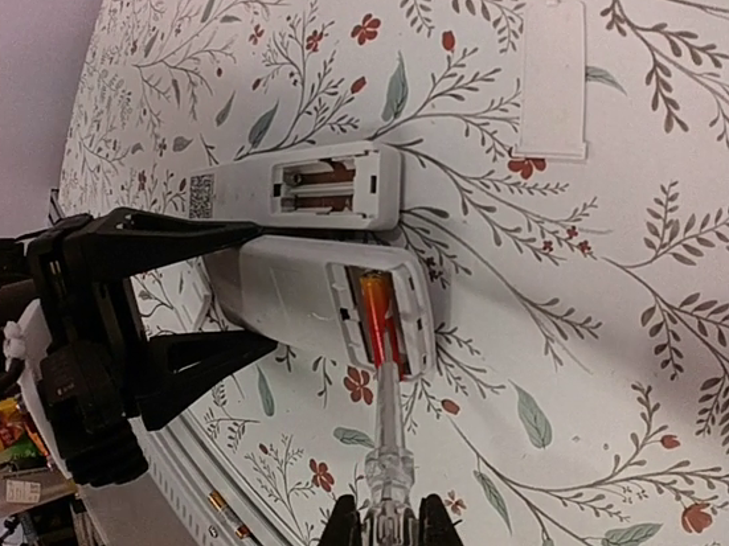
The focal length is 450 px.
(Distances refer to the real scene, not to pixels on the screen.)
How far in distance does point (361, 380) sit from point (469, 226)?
8.6cm

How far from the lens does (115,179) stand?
403mm

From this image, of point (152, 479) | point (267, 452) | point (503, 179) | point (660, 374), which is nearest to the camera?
point (660, 374)

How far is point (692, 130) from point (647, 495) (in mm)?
124

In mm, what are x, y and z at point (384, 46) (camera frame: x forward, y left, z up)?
(189, -8, 103)

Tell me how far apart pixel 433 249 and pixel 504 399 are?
0.213ft

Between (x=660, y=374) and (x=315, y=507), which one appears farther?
(x=315, y=507)

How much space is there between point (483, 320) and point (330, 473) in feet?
0.399

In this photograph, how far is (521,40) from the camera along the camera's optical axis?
0.148m

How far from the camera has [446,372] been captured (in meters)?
0.175

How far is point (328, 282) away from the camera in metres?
0.172

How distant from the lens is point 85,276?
0.533 ft

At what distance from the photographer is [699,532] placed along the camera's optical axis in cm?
10.9

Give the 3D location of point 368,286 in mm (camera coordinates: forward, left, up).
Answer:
(159, -1, -5)

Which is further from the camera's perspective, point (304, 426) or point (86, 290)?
point (304, 426)

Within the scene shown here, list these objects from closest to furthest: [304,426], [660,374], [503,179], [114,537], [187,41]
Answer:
[660,374], [503,179], [304,426], [187,41], [114,537]

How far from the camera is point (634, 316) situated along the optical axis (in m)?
0.129

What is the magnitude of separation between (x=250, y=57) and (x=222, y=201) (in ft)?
0.319

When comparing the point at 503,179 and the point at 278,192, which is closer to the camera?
the point at 503,179

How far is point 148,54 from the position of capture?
1.187ft

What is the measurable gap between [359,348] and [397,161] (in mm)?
77

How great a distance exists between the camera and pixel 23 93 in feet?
1.690

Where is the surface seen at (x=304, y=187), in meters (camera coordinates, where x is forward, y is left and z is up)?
(0.204, 0.027, 0.039)
